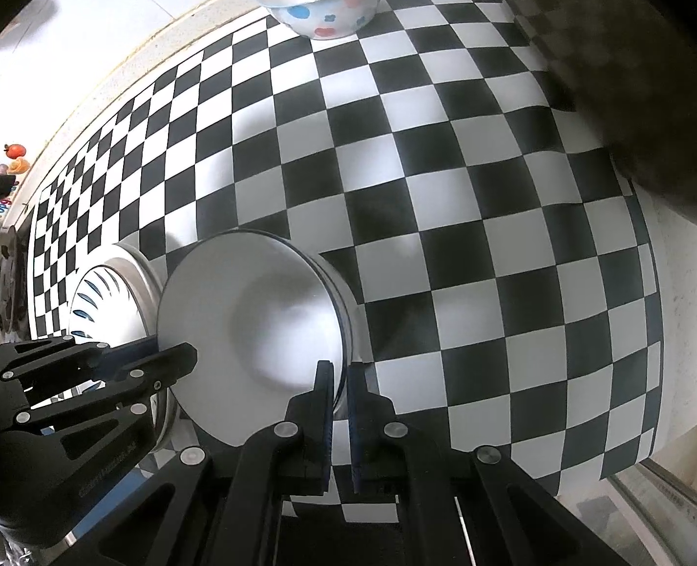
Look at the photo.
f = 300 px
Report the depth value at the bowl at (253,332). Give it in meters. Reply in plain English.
From the lens, the bowl at (253,332) is about 0.148m away.
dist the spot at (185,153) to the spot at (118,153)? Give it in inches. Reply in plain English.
As the crow flies, the spot at (185,153) to the spot at (118,153) is 6.0in.
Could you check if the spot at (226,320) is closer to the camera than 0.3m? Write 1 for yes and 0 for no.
1
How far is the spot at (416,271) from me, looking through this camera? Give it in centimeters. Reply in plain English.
The estimated depth of the spot at (416,271) from the camera is 19.2cm.
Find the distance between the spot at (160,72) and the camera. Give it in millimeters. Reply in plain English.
In this image, the depth of the spot at (160,72) is roughly 276mm.
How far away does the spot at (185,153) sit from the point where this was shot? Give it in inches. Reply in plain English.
The spot at (185,153) appears at a camera distance of 9.7in.
